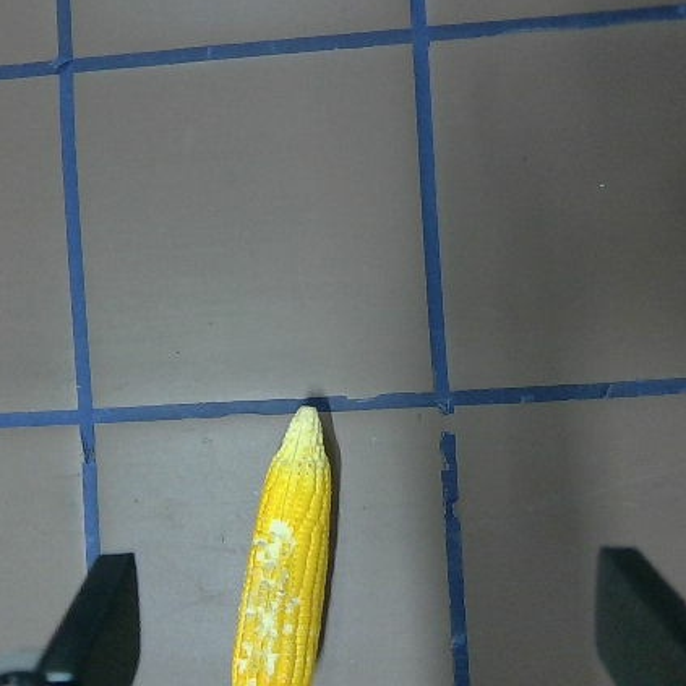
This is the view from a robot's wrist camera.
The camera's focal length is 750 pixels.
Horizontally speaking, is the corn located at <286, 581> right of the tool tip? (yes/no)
no

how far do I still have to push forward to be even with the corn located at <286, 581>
0.279 m

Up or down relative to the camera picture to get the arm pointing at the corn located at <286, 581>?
down

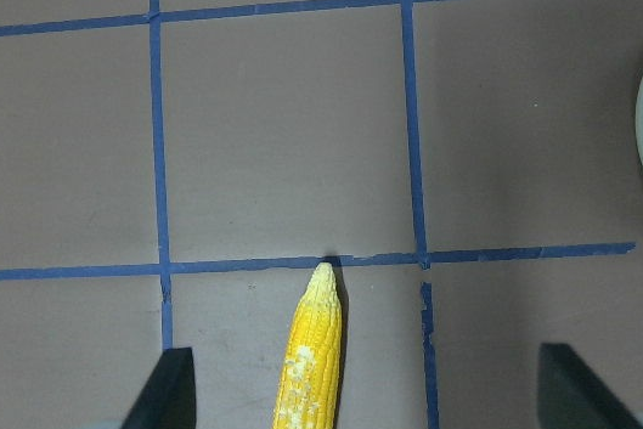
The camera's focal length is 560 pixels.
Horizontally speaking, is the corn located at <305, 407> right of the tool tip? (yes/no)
no

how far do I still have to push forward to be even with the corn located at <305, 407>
0.290 m

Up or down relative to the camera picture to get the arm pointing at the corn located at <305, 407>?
down

